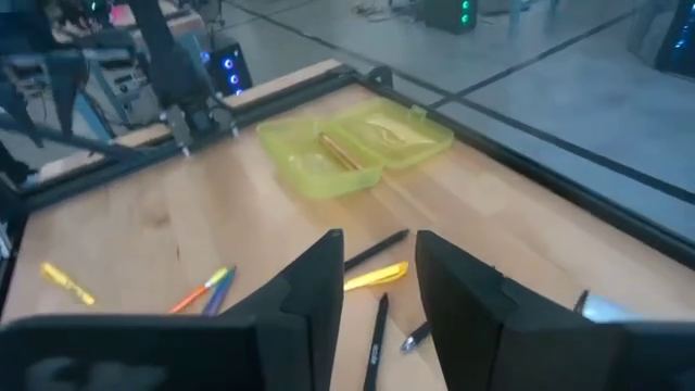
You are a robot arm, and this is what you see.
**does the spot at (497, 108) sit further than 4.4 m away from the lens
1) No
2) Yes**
1)

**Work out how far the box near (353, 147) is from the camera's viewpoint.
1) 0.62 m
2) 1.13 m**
1)

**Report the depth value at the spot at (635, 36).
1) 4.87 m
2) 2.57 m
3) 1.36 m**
2)

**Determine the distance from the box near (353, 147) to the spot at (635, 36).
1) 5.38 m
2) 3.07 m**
2)

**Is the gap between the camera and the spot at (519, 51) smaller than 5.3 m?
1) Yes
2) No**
1)

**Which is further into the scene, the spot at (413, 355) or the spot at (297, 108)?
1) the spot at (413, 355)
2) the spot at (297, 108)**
2)

